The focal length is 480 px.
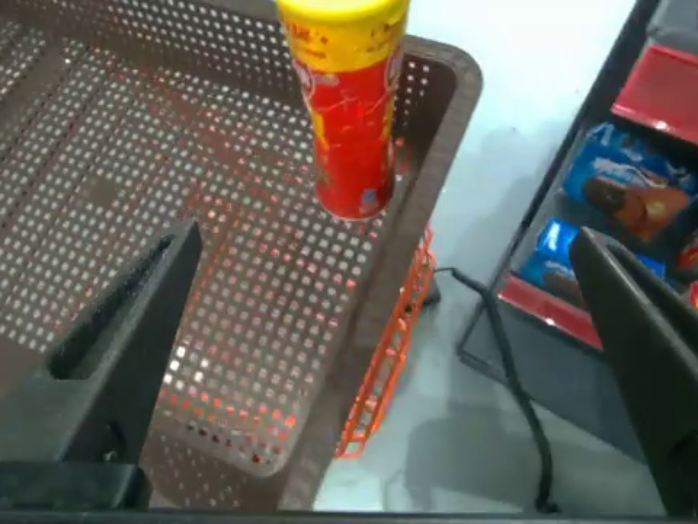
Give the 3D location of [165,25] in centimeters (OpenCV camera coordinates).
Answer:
(-15.9, -20.5, 41.1)

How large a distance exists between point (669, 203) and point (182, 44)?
23.52 inches

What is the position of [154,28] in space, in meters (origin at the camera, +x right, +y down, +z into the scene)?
(-0.171, -0.206, 0.418)

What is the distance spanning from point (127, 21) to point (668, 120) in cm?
44.0

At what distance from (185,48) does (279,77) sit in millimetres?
95

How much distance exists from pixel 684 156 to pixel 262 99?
53.0 cm

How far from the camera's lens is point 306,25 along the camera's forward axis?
0.205m

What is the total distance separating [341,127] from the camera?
0.889 feet

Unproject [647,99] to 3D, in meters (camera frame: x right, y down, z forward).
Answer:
(0.192, -0.104, 0.303)

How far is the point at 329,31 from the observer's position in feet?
0.675

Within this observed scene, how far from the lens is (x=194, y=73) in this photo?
0.442 meters

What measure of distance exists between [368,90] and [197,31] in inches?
9.18

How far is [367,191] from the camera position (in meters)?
0.344

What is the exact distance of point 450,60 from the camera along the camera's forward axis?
1.094ft

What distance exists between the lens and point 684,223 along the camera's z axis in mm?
640

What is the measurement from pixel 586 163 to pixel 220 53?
0.495 metres

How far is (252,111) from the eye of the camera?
0.428 meters

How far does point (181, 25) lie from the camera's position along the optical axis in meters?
0.404
